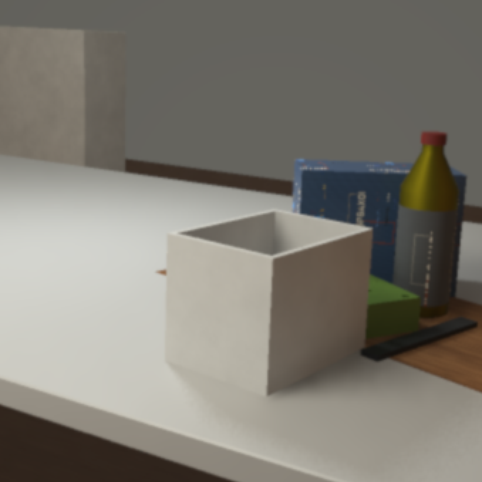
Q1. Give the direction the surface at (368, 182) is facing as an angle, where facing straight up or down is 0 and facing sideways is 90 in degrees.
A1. 90

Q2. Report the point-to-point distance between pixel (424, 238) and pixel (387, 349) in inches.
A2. 6.4

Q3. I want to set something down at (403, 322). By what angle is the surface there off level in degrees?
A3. 90

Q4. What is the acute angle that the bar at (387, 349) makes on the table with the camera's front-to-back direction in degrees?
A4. 49

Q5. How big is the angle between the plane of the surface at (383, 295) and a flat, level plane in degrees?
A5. 1

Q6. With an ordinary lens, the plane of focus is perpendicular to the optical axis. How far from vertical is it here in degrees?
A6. 14

